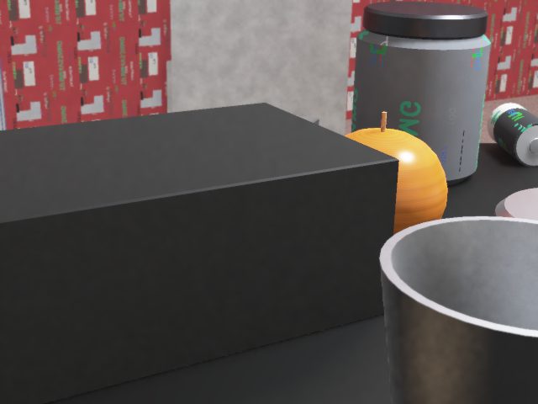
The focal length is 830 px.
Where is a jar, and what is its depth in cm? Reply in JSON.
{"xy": [424, 77], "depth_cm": 51.9}
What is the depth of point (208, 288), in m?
0.33
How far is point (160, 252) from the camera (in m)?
0.31
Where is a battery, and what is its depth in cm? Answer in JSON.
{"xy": [515, 132], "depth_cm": 59.3}
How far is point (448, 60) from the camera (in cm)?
51.6
